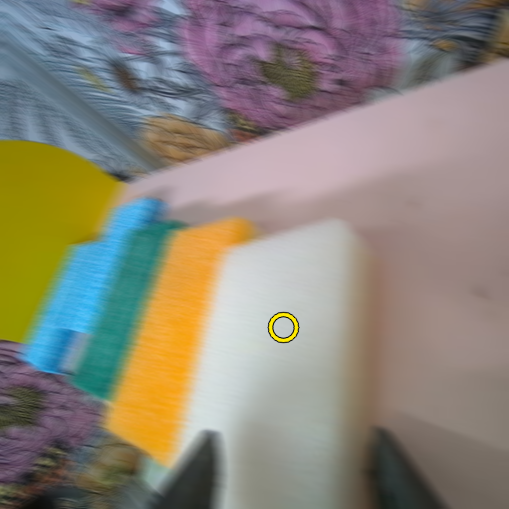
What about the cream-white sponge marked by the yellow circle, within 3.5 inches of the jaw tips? yes
